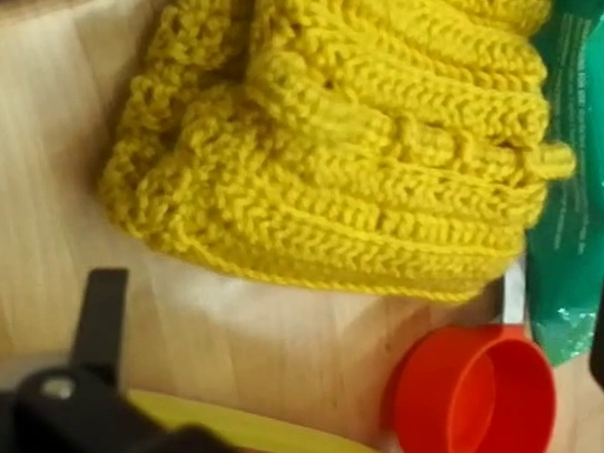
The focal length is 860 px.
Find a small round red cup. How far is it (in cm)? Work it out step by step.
Location: (508, 401)
Edge pixels: (392, 410), (555, 410)
Span in the image = 555 − 392 = 163 px
True span ≈ 7.7 cm
Depth = focal length × true span / span in the image = 860 × 7.7 / 163 = 40.6 cm
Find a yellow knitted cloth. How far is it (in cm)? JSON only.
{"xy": [334, 162], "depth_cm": 26.8}
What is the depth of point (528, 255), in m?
0.381
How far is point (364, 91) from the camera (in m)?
0.272
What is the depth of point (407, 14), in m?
0.291
